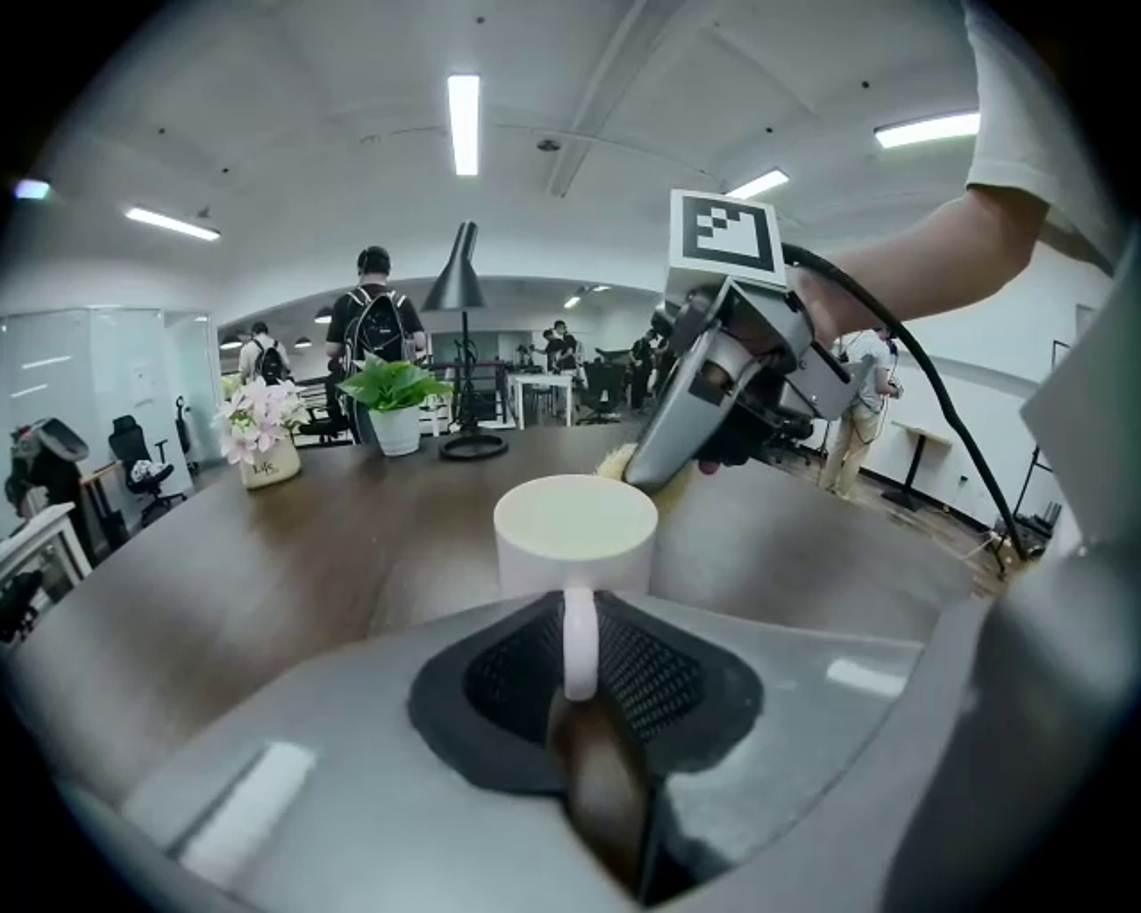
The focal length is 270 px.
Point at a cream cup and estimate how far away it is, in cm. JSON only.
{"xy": [574, 537], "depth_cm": 11.5}
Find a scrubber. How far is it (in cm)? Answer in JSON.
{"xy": [621, 464], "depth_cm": 16.7}
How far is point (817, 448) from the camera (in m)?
2.715
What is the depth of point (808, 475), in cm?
228.1
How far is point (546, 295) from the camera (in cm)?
388.9
